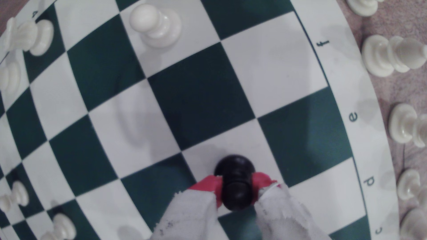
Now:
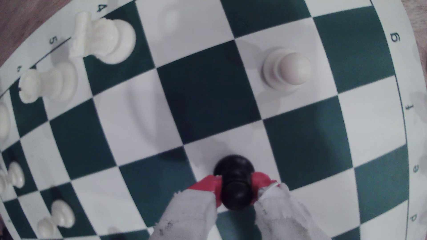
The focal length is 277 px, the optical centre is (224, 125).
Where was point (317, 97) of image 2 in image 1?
[196, 47]
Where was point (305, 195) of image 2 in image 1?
[204, 152]
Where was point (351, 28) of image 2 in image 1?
out of view
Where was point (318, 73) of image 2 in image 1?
[196, 24]
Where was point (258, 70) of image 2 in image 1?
[138, 34]
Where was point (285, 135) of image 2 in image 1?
[170, 89]
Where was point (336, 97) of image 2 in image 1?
[218, 43]
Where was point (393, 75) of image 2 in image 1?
[292, 10]
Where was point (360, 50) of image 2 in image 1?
out of view
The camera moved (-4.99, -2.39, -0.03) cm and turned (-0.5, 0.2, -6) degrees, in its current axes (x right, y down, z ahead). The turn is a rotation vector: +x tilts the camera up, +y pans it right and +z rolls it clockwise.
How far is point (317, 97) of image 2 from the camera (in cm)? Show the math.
Same point in image 1: (196, 47)
Lens distortion: too large to triangulate
Depth ≈ 11.6 cm
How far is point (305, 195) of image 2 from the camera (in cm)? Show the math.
Same point in image 1: (204, 152)
Lens distortion: too large to triangulate
Depth ≈ 12.4 cm
